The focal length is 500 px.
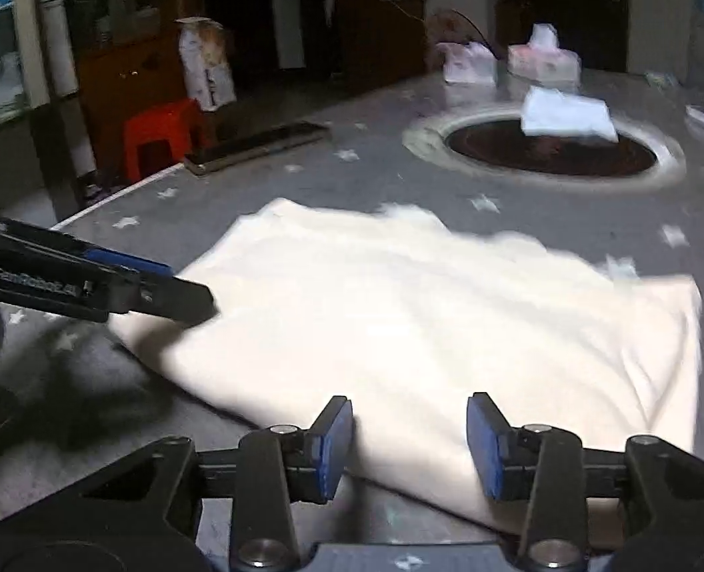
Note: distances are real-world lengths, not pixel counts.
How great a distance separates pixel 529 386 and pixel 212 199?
13.35 inches

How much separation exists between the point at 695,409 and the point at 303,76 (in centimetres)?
512.8

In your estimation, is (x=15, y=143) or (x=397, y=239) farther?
(x=15, y=143)

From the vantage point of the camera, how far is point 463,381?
0.174 metres

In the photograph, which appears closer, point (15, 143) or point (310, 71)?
point (15, 143)

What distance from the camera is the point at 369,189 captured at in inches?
15.91

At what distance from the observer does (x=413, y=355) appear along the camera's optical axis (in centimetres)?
18.9

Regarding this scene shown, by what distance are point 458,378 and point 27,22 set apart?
5.969ft

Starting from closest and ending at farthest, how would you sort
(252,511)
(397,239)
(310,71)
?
(252,511), (397,239), (310,71)

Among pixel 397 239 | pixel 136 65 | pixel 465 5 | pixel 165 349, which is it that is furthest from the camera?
pixel 465 5

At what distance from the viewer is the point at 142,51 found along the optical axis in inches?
77.35

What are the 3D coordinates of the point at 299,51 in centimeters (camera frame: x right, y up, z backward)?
(-58.9, 238.9, -464.8)

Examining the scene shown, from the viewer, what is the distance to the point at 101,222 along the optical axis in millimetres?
417

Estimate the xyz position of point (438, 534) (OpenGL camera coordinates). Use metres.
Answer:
(0.027, -0.082, -0.147)

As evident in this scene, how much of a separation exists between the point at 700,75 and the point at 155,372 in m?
4.900

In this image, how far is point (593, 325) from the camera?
0.189 metres

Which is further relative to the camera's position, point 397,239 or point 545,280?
point 397,239

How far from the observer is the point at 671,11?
3300 mm

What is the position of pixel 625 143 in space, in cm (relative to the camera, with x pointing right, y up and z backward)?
(30.6, 16.5, -48.4)

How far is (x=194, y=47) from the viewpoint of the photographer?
201.3 cm

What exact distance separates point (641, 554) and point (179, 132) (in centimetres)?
208.0

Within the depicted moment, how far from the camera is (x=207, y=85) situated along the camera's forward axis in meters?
2.107

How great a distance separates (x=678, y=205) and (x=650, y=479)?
0.357 metres
